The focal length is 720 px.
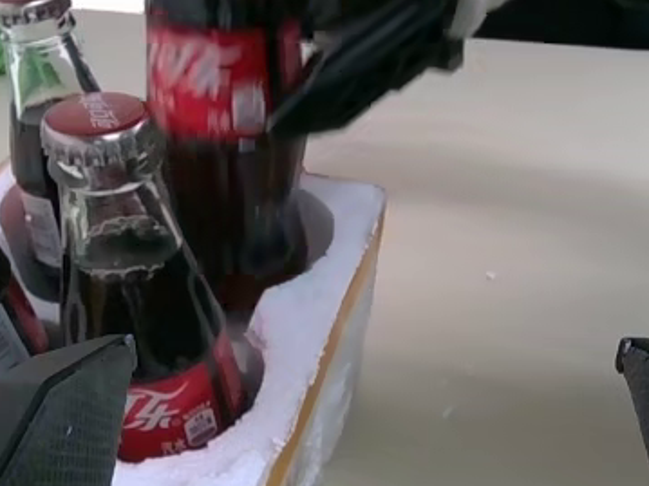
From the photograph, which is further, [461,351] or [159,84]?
[461,351]

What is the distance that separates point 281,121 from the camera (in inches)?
9.26

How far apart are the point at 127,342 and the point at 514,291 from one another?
32.9 cm

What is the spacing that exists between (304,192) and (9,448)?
24.4 centimetres

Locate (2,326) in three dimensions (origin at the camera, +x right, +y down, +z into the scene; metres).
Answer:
(-0.107, 0.028, 0.233)

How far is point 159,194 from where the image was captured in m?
0.19

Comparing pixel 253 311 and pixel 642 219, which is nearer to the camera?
pixel 253 311

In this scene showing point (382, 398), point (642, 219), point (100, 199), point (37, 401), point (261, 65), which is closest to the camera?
point (37, 401)

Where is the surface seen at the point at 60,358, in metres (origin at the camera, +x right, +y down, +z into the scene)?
(-0.032, 0.014, 0.085)

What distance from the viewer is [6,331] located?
0.23 m

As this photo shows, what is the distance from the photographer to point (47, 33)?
0.26m

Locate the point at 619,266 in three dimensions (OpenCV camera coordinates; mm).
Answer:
(173, 14, 422)

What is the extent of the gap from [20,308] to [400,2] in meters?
0.16

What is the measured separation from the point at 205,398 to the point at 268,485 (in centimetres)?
3.3

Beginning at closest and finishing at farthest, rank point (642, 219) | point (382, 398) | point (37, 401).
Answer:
1. point (37, 401)
2. point (382, 398)
3. point (642, 219)

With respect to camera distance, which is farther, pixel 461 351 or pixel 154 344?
pixel 461 351

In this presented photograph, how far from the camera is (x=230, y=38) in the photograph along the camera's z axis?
220 mm

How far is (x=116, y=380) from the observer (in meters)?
0.10

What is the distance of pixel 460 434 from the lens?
32.2 cm

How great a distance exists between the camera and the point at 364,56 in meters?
0.24

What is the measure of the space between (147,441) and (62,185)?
79 millimetres

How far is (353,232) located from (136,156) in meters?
0.12

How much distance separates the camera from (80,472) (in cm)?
7.9
